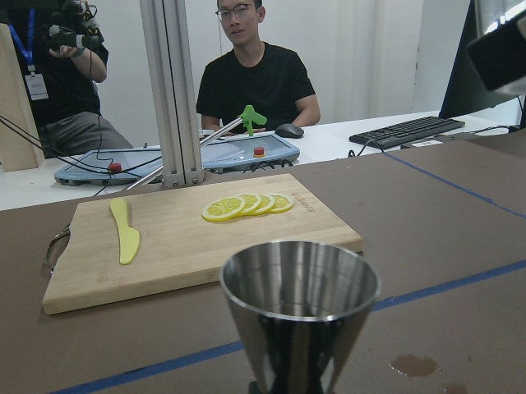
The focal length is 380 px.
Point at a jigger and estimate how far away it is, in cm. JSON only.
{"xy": [302, 297], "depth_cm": 14.1}
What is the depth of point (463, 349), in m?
0.300
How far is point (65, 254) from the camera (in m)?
0.423
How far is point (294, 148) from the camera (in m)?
1.076
